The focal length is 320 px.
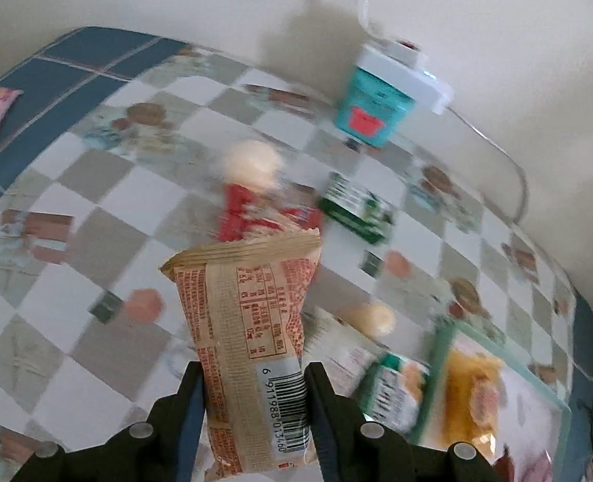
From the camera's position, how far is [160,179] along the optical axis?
28.7cm

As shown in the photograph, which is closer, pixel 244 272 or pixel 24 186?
pixel 244 272

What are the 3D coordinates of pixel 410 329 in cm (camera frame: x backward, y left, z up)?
(-28.6, -11.2, -8.1)

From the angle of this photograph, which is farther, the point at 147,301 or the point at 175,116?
the point at 175,116

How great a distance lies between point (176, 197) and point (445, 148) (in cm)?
38.4

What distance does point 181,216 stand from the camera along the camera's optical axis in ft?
0.895

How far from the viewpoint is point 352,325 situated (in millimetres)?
255

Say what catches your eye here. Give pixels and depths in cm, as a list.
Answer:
- checked tablecloth [57, 224]: 23.2 cm

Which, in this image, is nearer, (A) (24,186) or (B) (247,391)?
(B) (247,391)

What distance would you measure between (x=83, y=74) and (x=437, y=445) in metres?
0.630

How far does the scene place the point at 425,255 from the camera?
0.340m

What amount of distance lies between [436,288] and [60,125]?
1.545 feet

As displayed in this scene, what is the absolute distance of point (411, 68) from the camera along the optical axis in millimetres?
318

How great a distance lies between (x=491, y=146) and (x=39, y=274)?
0.566m

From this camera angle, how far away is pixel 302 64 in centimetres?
42.4

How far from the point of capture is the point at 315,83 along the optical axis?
440 millimetres

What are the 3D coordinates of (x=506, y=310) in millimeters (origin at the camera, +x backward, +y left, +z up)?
(-348, -281, -77)

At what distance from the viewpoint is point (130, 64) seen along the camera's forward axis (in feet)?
1.233
